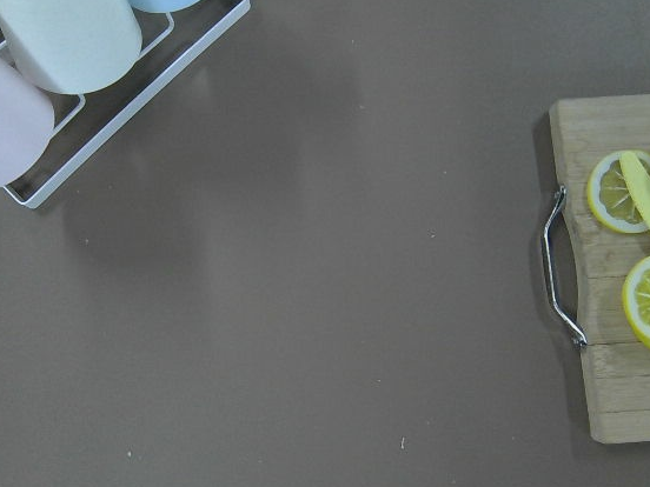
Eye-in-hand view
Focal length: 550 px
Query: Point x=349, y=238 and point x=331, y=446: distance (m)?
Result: 0.144
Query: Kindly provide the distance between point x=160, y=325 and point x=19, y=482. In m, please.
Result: 0.140
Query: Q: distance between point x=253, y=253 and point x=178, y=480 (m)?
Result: 0.162
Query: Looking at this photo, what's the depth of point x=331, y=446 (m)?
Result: 0.367
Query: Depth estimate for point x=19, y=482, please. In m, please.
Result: 0.357
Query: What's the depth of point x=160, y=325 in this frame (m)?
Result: 0.378
